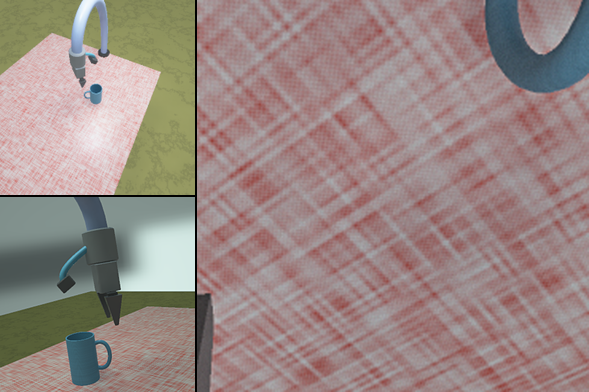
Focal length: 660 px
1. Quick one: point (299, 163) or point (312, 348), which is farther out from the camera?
point (312, 348)
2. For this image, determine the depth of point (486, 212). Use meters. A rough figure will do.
It's 0.30 meters away.
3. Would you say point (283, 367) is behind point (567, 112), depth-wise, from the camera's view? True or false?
True.
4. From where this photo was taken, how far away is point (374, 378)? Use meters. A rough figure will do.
I'd estimate 0.36 meters.
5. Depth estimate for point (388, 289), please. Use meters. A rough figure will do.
I'd estimate 0.32 meters.
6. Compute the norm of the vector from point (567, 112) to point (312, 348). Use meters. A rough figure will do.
Straight line: 0.17 meters.
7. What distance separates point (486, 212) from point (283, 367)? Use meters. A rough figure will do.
approx 0.13 meters
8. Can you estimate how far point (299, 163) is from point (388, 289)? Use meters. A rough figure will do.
Just about 0.08 meters.
